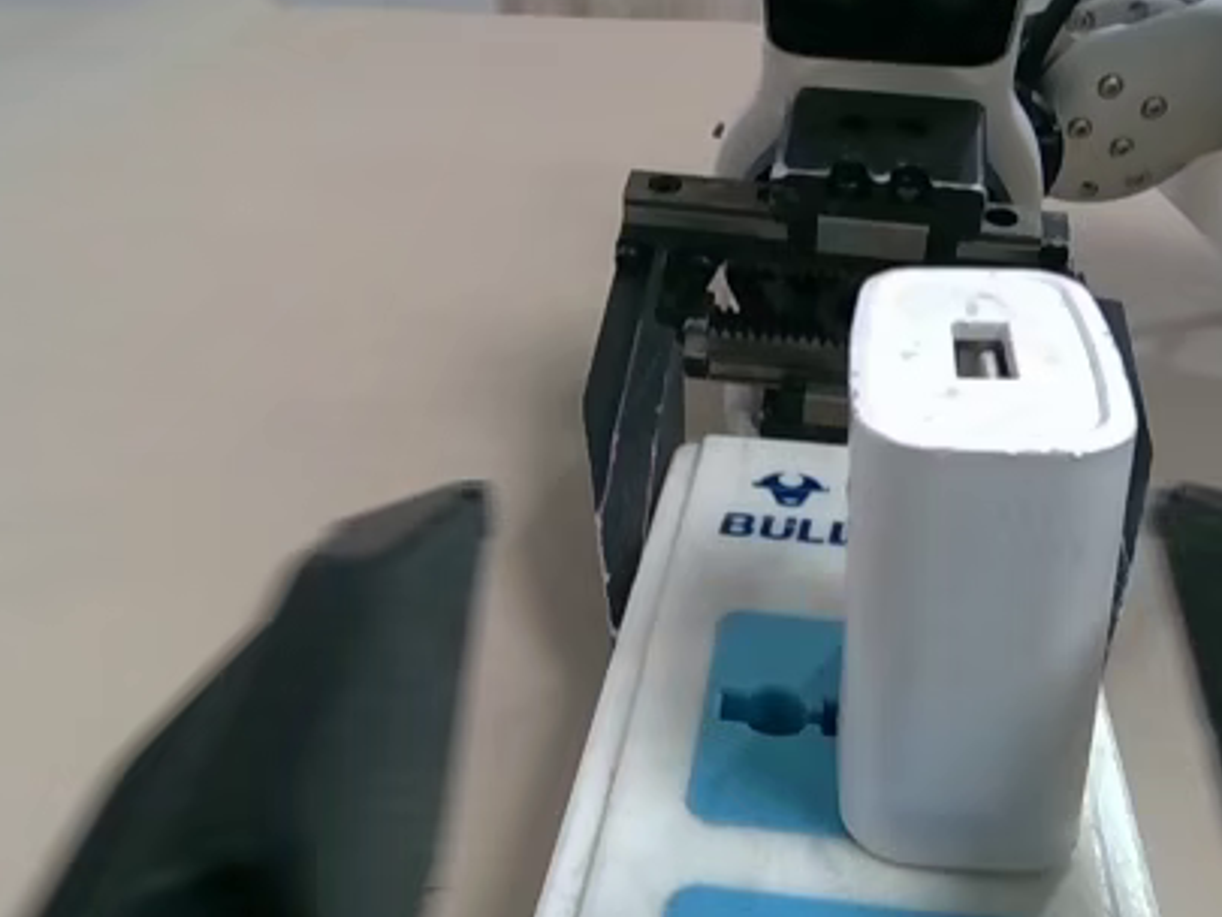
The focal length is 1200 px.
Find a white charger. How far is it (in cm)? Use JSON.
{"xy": [991, 580], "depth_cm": 10.1}
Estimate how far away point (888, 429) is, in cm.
9.9
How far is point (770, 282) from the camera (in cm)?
20.9
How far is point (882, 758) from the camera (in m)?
0.111
